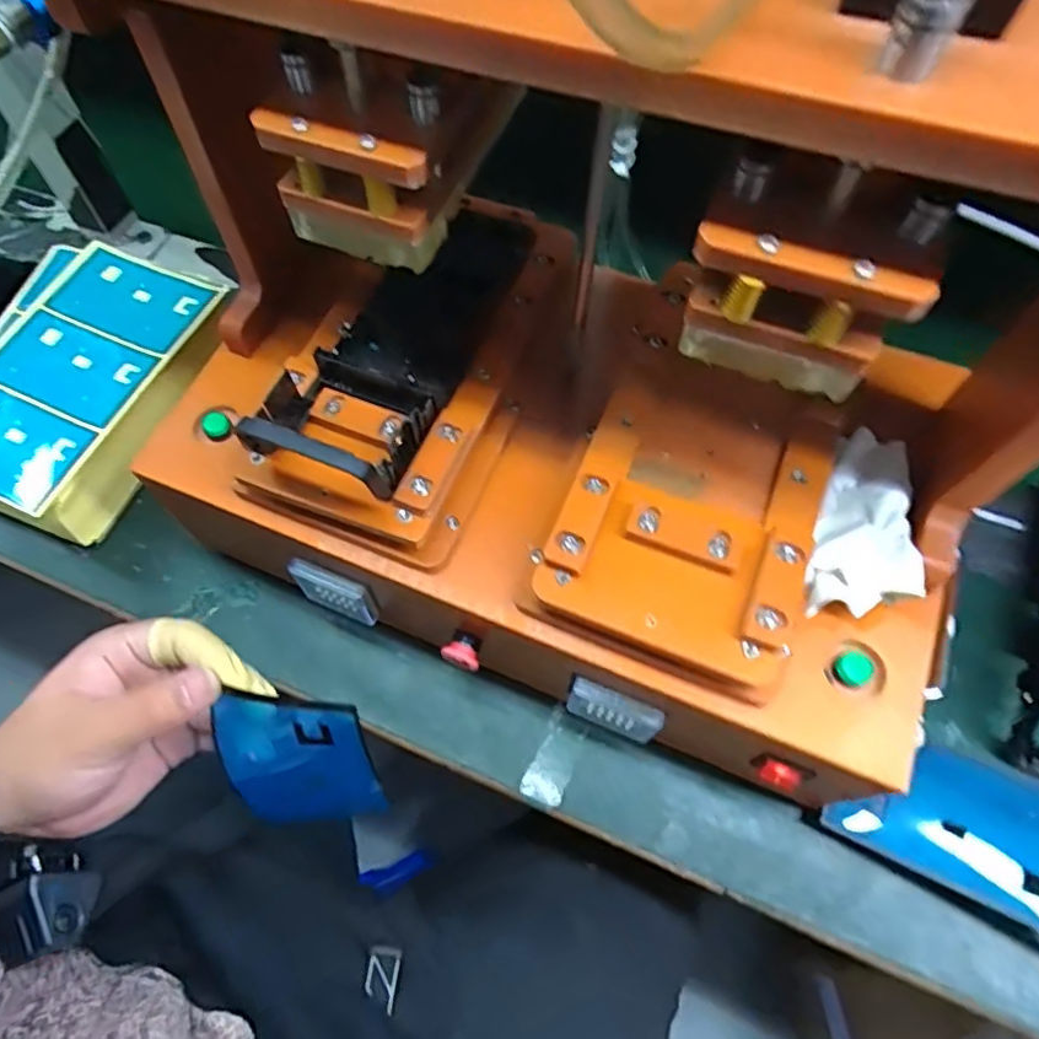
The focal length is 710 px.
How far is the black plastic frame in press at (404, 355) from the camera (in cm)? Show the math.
Edges: (467, 210), (317, 462)
Real size ≈ 16.4 cm
Apparent size = sqrt((467 - 317)^2 + (462 - 210)^2) = 293 px
Depth = focal length * real size / apparent size = 710 * 16.4 / 293 = 39.7 cm
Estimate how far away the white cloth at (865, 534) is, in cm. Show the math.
Edges: (860, 427), (859, 618)
Real size ≈ 10.0 cm
Apparent size = sqrt((860 - 859)^2 + (618 - 427)^2) = 191 px
Depth = focal length * real size / apparent size = 710 * 10.0 / 191 = 37.2 cm
